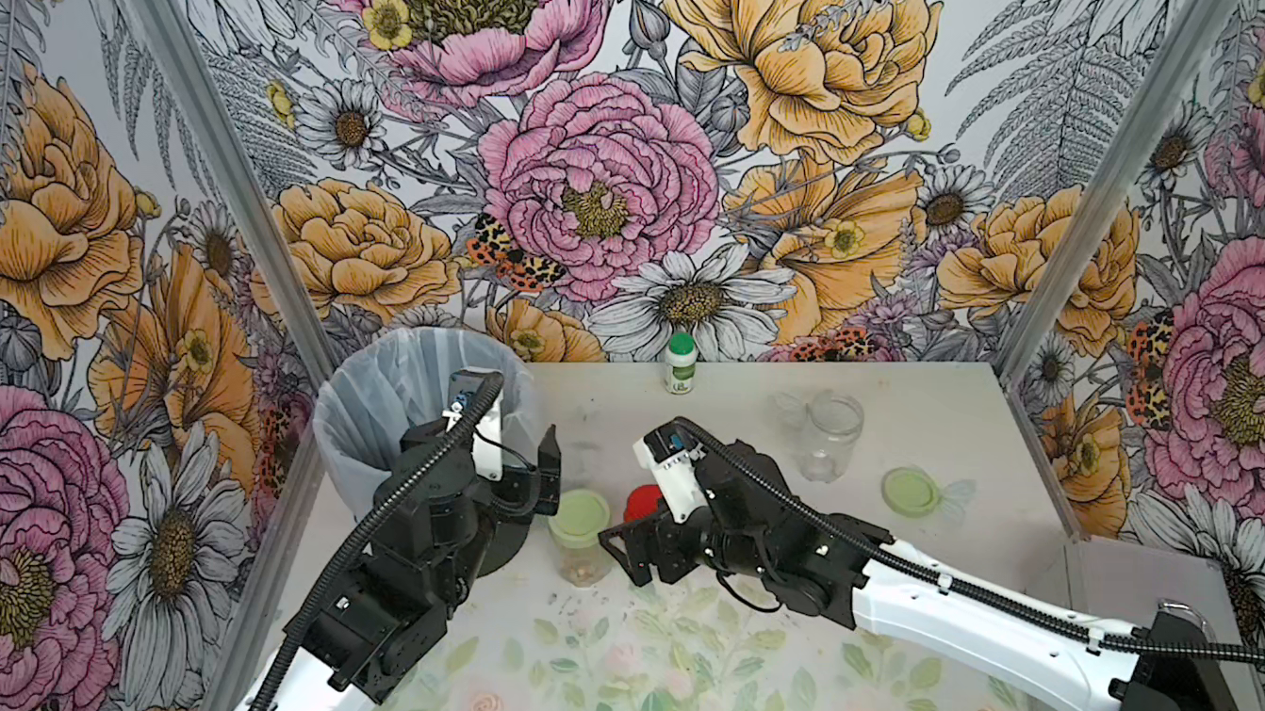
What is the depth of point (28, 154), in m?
0.659
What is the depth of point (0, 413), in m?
0.631
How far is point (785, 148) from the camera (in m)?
0.974
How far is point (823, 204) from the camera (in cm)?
104.5
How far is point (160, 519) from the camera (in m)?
0.843
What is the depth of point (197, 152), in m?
0.916
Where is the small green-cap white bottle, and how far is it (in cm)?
(680, 375), 116.7 cm
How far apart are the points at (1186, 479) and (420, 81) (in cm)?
107.3
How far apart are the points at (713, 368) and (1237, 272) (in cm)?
71.3
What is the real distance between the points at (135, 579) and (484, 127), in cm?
69.0
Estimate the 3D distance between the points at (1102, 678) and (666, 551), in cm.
35.7
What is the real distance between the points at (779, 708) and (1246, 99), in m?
0.871
